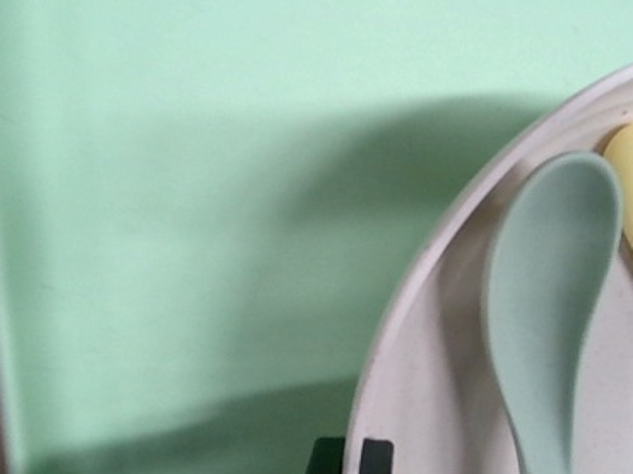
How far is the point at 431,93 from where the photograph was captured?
0.631 ft

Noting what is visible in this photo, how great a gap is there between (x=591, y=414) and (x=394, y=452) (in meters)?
0.07

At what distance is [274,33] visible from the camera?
0.18m

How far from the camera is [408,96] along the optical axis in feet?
0.62

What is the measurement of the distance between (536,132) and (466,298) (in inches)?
1.83

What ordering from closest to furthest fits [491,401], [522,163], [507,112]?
[522,163], [491,401], [507,112]

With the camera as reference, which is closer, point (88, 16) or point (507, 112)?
point (88, 16)

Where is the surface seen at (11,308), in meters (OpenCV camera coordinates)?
(-0.070, 0.017, 0.162)

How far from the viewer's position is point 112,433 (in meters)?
0.17

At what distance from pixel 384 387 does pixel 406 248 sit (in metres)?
0.05

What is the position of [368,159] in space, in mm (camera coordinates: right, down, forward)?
(15, -22, 188)

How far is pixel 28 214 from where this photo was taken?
16.4 centimetres

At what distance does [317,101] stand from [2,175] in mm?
78

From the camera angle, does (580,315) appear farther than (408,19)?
No

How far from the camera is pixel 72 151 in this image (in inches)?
6.54

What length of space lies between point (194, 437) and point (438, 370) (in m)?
0.07

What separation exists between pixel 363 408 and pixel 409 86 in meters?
0.10

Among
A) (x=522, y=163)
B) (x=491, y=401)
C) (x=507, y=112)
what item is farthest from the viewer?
(x=507, y=112)

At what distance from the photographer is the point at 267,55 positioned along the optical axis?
0.582ft

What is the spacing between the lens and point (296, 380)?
18.7 cm

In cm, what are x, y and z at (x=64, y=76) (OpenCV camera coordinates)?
(-5.9, -3.8, 16.4)

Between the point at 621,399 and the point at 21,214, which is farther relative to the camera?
the point at 621,399

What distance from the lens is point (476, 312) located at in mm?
168
